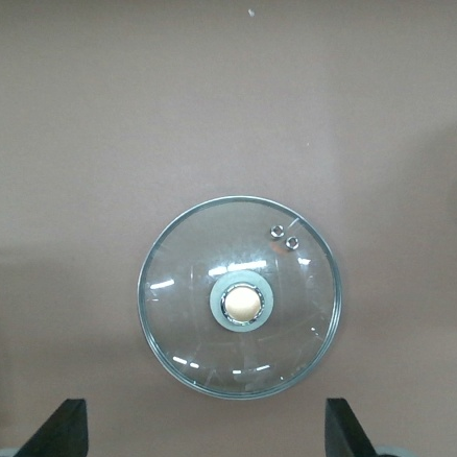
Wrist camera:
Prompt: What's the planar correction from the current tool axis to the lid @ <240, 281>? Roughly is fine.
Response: Jog 0.02 m right and 0.01 m up.

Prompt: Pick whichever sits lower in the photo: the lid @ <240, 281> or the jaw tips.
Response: The jaw tips are lower in the photo.

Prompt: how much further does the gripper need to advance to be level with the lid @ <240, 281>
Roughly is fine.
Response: About 0.29 m, forward only.

